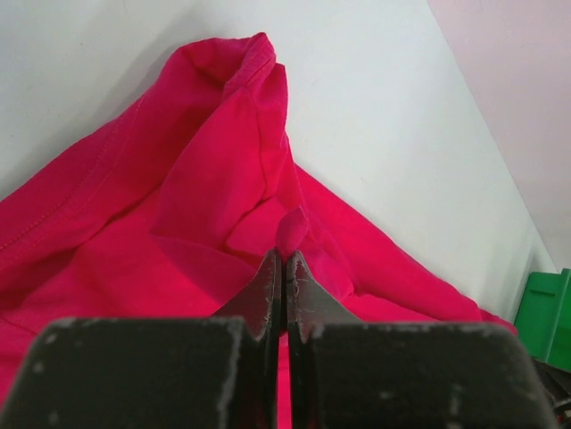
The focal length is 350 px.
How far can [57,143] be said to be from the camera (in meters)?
0.19

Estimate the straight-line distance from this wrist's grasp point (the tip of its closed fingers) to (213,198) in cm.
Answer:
9.3

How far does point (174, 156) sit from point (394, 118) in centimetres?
25.2

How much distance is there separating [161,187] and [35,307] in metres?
0.09

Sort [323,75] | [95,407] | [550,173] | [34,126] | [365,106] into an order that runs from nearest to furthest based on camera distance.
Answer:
[95,407], [34,126], [323,75], [365,106], [550,173]

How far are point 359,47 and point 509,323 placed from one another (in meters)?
0.55

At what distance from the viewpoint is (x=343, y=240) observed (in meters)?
0.33

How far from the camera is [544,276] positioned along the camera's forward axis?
0.65 meters

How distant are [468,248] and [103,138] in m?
0.49

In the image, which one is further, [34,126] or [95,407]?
[34,126]

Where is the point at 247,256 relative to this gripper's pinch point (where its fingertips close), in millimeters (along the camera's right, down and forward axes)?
(-27, 10, 97)

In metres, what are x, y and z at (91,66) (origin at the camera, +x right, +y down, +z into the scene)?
(-0.111, -0.085, 0.194)

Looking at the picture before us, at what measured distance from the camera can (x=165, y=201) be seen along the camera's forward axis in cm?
21.2

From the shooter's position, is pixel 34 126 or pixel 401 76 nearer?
pixel 34 126

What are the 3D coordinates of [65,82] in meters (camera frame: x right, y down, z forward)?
(-0.121, -0.073, 0.187)

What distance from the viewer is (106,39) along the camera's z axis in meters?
0.20

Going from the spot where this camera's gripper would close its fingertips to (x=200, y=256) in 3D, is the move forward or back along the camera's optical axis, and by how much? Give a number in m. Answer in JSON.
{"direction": "forward", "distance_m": 0.059}

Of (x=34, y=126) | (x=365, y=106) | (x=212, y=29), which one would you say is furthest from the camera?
(x=365, y=106)

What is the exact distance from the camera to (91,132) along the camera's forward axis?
0.20 metres

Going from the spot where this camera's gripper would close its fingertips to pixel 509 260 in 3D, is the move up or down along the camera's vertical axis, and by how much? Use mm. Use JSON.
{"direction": "down", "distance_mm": 58}

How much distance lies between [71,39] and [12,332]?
15.4 centimetres

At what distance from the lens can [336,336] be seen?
0.111 ft

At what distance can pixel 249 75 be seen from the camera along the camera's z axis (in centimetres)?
22.3

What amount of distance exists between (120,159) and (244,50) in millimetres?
105

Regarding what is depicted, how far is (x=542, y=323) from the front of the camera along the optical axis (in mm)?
617

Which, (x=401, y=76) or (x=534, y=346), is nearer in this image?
(x=401, y=76)

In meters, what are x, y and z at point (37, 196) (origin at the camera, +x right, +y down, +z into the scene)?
(-0.127, -0.011, 0.175)
